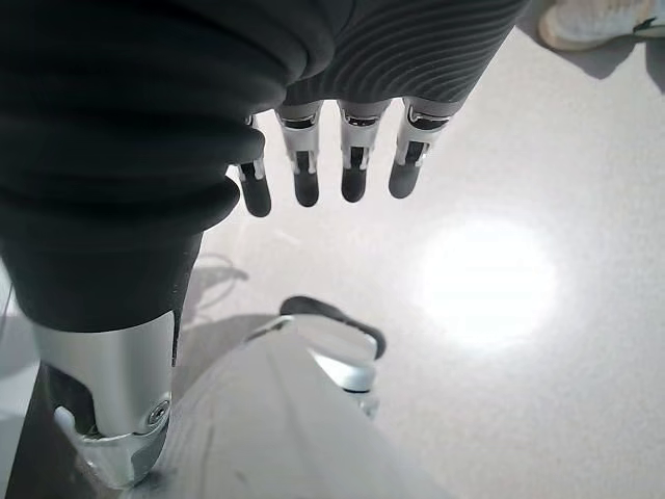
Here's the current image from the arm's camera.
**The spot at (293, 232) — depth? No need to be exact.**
about 57 centimetres

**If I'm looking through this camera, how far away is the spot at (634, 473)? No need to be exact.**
about 49 centimetres

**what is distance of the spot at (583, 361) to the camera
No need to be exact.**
about 50 centimetres

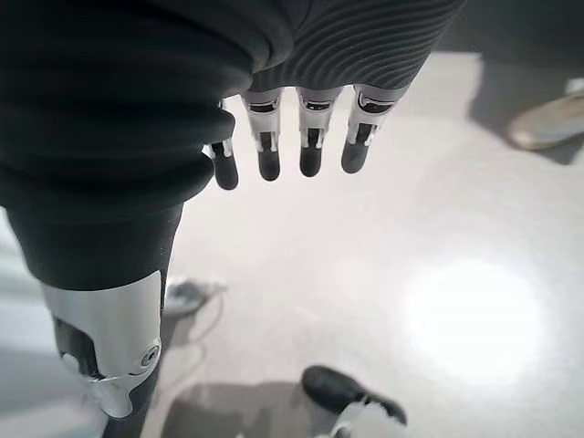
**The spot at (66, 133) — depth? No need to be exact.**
about 4 centimetres

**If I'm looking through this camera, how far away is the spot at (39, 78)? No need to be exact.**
about 4 centimetres

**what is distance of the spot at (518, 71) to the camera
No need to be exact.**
about 61 centimetres

